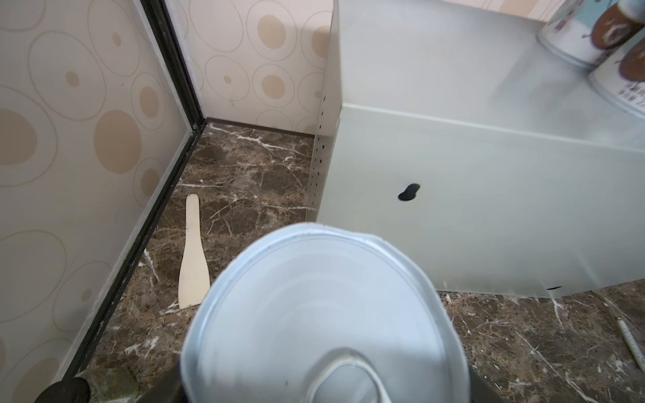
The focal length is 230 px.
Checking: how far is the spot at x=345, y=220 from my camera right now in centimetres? 23.2
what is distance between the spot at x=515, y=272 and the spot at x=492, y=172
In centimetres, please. 27.4
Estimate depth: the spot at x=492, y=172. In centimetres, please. 16.9
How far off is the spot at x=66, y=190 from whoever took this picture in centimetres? 32.6
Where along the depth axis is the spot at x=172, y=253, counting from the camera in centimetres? 41.5
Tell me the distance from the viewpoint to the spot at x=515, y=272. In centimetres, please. 34.6
